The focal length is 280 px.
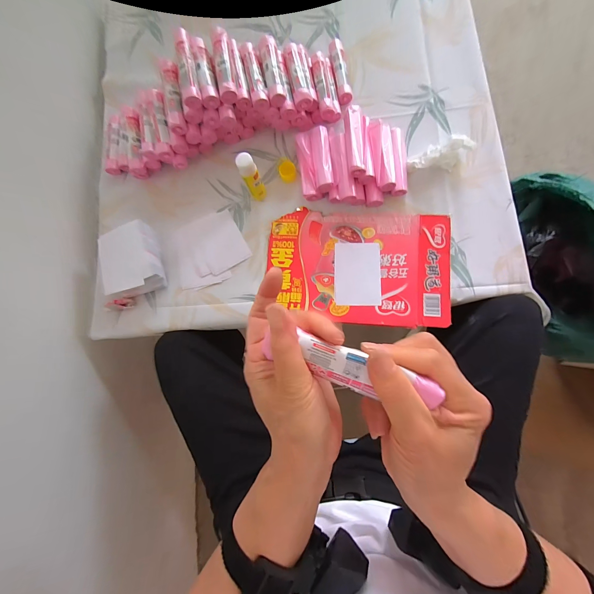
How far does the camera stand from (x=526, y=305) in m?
0.448

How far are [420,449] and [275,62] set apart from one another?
0.594m

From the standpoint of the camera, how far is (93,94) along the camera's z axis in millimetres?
584

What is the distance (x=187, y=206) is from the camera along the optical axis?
1.830 feet

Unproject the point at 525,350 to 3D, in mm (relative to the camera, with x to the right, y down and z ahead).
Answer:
(348, 81, 432)

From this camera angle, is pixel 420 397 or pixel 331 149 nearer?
pixel 420 397

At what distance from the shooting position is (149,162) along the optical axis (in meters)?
0.523

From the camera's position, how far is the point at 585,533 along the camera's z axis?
0.781 meters

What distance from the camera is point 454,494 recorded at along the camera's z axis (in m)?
0.180

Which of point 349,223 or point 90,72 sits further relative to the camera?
point 90,72

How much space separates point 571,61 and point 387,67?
89.9 centimetres

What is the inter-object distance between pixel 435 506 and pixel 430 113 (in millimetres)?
611

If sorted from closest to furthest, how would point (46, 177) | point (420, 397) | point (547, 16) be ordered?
point (420, 397), point (46, 177), point (547, 16)

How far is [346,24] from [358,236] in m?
0.438

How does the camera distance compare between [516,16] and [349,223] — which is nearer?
[349,223]

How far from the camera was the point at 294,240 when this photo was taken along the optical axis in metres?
0.525

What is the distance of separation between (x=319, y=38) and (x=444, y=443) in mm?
725

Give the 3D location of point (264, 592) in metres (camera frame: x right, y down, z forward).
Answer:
(-0.023, 0.203, 0.196)

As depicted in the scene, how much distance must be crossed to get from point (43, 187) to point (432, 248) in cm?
65.0

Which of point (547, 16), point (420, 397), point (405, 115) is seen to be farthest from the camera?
point (547, 16)

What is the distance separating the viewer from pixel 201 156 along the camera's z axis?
1.834 ft

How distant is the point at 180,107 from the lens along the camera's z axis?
47.5cm

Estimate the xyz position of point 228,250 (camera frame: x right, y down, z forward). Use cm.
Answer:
(-13.0, -8.8, 53.8)
